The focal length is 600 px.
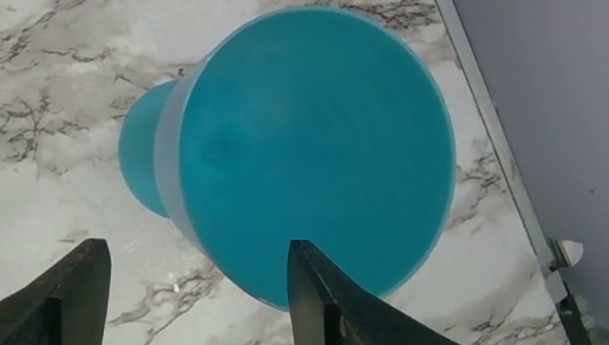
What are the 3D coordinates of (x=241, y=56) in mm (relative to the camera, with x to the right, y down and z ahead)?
(-18, -33, 169)

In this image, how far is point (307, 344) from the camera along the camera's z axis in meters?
0.113

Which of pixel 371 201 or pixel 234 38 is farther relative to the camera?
pixel 371 201

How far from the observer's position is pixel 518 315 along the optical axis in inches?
16.18

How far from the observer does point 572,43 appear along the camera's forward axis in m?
0.375

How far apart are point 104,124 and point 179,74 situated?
0.156ft

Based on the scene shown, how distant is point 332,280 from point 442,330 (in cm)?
29.6

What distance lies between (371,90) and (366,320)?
0.328 feet

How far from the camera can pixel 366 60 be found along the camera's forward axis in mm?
177

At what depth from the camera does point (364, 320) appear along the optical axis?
0.308 ft

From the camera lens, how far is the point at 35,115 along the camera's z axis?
284mm

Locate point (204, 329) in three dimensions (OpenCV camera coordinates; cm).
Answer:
(-5.5, 8.6, 32.5)

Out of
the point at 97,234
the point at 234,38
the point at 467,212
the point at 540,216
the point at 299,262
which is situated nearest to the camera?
the point at 299,262

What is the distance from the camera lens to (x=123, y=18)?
29.9cm

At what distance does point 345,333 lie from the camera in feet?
0.289

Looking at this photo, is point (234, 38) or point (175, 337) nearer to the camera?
point (234, 38)

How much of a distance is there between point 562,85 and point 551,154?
0.057 m

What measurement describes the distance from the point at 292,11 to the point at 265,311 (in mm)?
218

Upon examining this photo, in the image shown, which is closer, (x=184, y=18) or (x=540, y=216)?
(x=184, y=18)

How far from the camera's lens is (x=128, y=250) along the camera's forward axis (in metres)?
0.306

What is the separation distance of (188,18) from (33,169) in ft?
0.368

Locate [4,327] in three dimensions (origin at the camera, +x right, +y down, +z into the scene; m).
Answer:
(-0.045, 0.024, 0.085)

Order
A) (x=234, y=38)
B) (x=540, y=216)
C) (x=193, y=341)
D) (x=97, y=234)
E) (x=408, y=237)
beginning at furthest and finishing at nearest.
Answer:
(x=540, y=216), (x=193, y=341), (x=97, y=234), (x=408, y=237), (x=234, y=38)
